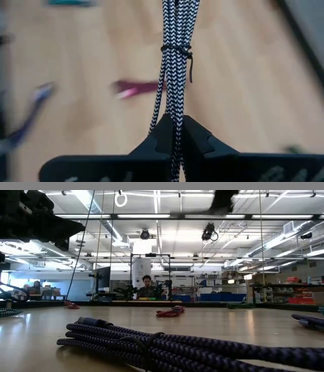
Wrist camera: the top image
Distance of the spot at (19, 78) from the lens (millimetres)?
460 millimetres.

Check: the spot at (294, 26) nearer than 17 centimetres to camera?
No.

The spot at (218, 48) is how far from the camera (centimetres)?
39.8 centimetres.

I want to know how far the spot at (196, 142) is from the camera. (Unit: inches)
2.7 inches.

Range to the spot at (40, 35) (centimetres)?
48.0 centimetres.

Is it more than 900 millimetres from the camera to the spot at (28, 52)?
No.

